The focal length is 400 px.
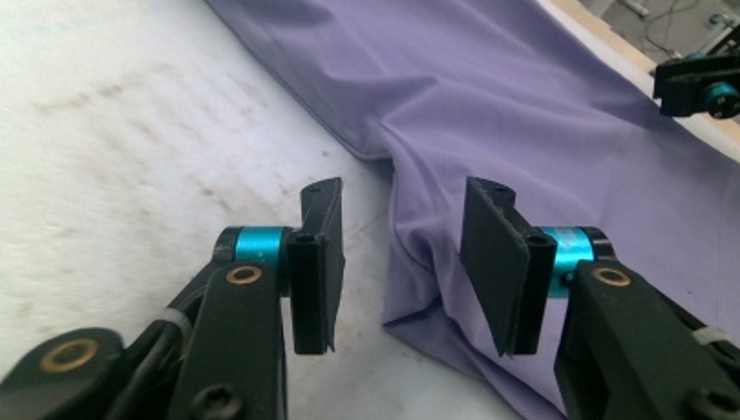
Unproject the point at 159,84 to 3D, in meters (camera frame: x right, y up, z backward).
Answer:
(-0.081, 0.048, -0.152)

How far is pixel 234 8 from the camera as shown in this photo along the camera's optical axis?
0.184m

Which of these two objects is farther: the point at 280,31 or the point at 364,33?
the point at 364,33

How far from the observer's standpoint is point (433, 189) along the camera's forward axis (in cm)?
15.3

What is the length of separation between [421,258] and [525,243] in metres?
0.057

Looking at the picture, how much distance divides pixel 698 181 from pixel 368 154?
8.74 inches

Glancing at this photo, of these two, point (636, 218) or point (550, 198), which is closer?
point (550, 198)

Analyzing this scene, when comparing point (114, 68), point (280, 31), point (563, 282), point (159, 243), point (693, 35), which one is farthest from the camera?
point (693, 35)

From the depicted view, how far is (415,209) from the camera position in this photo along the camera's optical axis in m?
0.140

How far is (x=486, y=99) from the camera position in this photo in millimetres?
191

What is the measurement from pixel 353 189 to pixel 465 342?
0.068m

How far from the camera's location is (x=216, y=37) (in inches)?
6.98

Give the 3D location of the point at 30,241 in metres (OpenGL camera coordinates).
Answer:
(-0.092, -0.009, -0.106)

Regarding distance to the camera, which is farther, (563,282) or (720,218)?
(720,218)

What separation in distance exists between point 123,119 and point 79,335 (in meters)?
0.103

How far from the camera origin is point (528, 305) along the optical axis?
75mm

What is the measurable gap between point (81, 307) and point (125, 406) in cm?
6.5

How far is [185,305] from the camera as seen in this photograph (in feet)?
0.234

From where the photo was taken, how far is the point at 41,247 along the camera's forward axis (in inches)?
4.20

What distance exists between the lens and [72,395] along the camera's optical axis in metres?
0.048

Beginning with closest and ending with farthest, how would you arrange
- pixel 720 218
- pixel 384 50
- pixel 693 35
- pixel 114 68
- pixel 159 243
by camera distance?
pixel 159 243 < pixel 114 68 < pixel 384 50 < pixel 720 218 < pixel 693 35

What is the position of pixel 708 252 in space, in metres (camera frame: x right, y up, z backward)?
(0.178, -0.023, -0.208)

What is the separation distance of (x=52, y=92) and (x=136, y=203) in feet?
0.178
